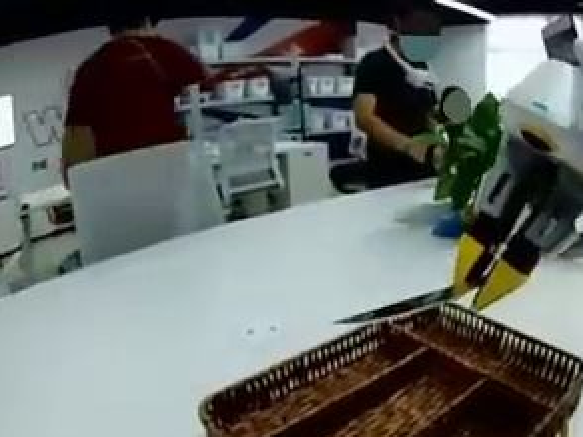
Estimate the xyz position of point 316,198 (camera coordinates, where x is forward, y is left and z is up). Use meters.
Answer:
(3.154, -0.184, 0.149)

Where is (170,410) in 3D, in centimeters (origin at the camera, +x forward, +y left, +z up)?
(44.1, 14.7, -21.6)

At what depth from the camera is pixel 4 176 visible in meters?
2.375

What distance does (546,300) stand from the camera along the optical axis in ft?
1.960

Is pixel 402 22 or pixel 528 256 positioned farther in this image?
pixel 402 22

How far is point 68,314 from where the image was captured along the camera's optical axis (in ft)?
2.395

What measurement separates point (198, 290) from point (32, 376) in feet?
1.136

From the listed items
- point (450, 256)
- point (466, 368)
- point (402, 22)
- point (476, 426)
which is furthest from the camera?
point (402, 22)

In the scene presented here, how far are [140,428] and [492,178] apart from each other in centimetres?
43.4

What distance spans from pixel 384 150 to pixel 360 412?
53.10 inches

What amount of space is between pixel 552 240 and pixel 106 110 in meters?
1.334

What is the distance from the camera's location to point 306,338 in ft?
1.871

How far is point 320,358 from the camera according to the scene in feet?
1.523

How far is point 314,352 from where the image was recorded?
1.509 feet

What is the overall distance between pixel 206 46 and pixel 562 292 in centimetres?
473.3

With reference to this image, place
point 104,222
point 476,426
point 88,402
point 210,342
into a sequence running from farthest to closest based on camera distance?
point 104,222 > point 210,342 > point 88,402 > point 476,426

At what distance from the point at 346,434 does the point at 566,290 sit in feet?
1.662

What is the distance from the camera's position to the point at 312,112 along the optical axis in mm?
5152

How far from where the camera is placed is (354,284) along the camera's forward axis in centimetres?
72.6

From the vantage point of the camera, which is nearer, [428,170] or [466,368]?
[466,368]

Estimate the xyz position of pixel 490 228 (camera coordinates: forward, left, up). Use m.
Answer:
(0.284, -0.144, -0.004)

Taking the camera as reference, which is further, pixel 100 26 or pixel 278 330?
pixel 100 26

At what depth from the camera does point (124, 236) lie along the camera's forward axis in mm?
1155
